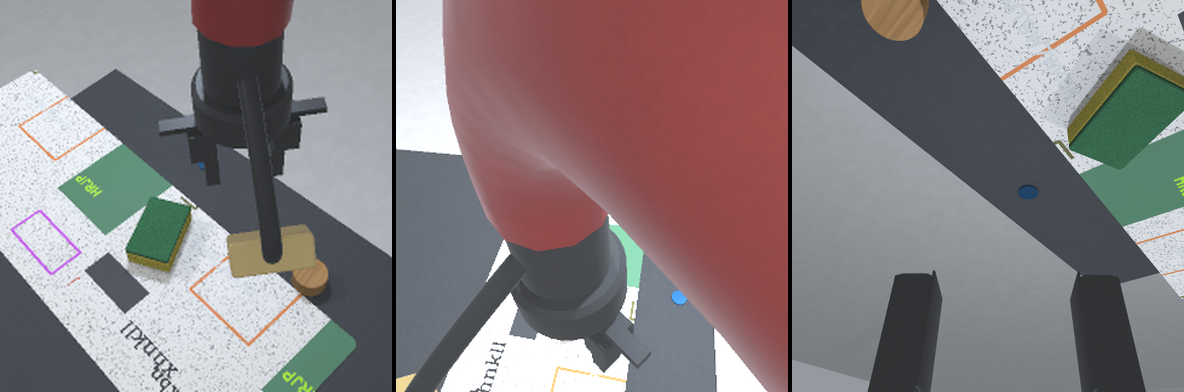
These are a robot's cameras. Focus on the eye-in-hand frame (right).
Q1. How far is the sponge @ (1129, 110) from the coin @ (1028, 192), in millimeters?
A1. About 150 millimeters.

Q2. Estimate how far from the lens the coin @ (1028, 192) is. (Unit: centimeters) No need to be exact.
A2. The coin @ (1028, 192) sits about 40 centimeters away.

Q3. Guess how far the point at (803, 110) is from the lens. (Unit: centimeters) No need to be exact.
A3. Looks like 140 centimeters.

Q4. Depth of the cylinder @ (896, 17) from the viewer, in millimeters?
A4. Looks like 243 millimeters.

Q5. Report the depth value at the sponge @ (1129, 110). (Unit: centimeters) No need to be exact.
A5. Depth: 28 centimeters.

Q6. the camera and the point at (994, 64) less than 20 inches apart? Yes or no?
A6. yes

